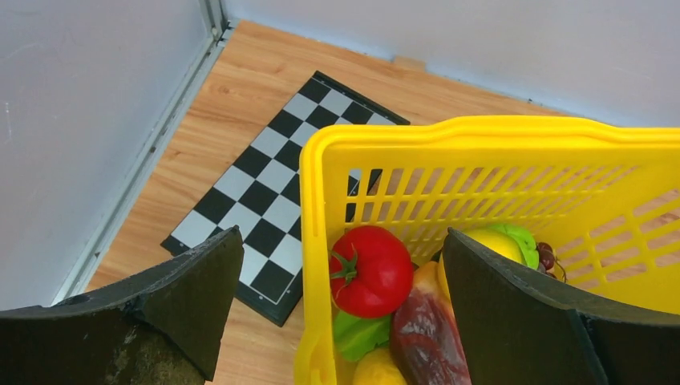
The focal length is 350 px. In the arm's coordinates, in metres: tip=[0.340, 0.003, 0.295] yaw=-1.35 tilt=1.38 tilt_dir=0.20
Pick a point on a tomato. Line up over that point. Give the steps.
Tomato: at (369, 264)
Going straight down, the gripper lands at: (333, 267)
Gap right in the picture ≈ 0.038 m
Gap up in the picture ≈ 0.033 m
Picture right, in the arm's axes = (cos(yaw), sin(yaw)) = (cos(-1.35), sin(-1.35)) = (0.219, -0.976)
Picture up, in the arm's axes = (-sin(yaw), cos(yaw)) = (0.976, 0.219)
Move = gap right * picture right + gap up * picture up = 0.038 * (0.219, -0.976) + 0.033 * (0.976, 0.219) = (0.041, -0.030) m
New position = tip + move = (0.340, 0.003) + (0.041, -0.030) = (0.381, -0.027) m
Length of the move = sqrt(0.041^2 + (-0.030)^2) = 0.051 m
Lined up before moving (within 0.02 m)? 0.051 >= 0.02, so no
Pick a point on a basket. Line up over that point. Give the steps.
Basket: at (568, 176)
Going straight down, the gripper lands at: (333, 267)
Gap right in the picture ≈ 0.198 m
Gap up in the picture ≈ 0.096 m
Picture right, in the arm's axes = (cos(yaw), sin(yaw)) = (cos(-1.35), sin(-1.35)) = (0.219, -0.976)
Picture up, in the arm's axes = (-sin(yaw), cos(yaw)) = (0.976, 0.219)
Move = gap right * picture right + gap up * picture up = 0.198 * (0.219, -0.976) + 0.096 * (0.976, 0.219) = (0.137, -0.172) m
New position = tip + move = (0.340, 0.003) + (0.137, -0.172) = (0.477, -0.169) m
Length of the move = sqrt(0.137^2 + (-0.172)^2) = 0.220 m
Lined up before moving (within 0.02 m)? 0.220 >= 0.02, so no
